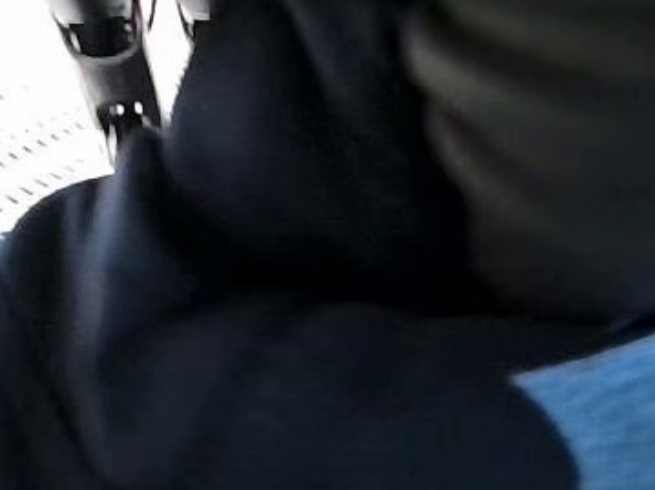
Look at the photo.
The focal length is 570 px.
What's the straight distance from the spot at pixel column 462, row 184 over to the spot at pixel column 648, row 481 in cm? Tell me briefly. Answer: Estimated: 4.3 cm.
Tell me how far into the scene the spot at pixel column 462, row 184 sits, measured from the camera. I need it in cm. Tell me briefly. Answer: I'd estimate 8.0 cm.
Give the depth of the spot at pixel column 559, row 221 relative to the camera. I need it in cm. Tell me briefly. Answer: It's 7.8 cm away.
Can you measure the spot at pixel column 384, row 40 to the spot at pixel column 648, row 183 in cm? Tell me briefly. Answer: Somewhere around 3.4 cm.
